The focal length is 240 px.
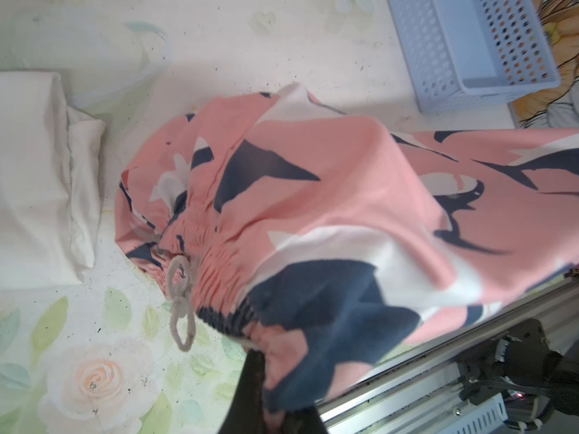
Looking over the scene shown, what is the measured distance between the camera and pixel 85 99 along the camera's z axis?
29.0cm

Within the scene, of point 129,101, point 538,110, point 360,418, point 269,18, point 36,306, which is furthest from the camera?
point 538,110

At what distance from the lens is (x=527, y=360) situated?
0.405 meters

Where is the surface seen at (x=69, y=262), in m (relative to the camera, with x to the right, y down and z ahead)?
(-0.231, 0.044, 0.241)

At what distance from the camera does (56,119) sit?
262mm

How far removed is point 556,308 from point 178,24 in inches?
32.13

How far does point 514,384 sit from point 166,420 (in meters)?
0.510

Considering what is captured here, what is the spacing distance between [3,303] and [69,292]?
0.194 ft

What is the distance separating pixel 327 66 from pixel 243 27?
0.490ft

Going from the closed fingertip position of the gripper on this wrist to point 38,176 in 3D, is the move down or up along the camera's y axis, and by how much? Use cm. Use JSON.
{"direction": "up", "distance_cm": 8.9}

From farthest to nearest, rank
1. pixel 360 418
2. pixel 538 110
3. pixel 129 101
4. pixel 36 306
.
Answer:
pixel 538 110, pixel 360 418, pixel 129 101, pixel 36 306

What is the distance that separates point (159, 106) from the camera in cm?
31.8

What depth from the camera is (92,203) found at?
0.907ft

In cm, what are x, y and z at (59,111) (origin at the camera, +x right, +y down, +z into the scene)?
(-27.1, -11.6, 26.5)

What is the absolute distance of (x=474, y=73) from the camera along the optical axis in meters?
0.534

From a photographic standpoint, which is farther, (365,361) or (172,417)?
(172,417)

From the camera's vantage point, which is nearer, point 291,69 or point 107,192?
point 107,192

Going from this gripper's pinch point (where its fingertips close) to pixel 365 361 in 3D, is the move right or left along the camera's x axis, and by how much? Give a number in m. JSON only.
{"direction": "right", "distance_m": 0.029}

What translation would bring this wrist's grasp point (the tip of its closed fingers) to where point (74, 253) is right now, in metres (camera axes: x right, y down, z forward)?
(-0.226, -0.011, 0.154)

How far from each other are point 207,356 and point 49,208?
0.237m

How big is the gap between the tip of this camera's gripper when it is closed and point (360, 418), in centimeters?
35.1

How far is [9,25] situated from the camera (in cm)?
27.3

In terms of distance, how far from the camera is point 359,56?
443 mm

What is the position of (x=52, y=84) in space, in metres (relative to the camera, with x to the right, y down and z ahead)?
(-0.267, -0.140, 0.253)

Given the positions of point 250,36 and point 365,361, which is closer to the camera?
point 365,361

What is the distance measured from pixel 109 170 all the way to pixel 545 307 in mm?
768

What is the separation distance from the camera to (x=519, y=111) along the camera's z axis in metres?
0.607
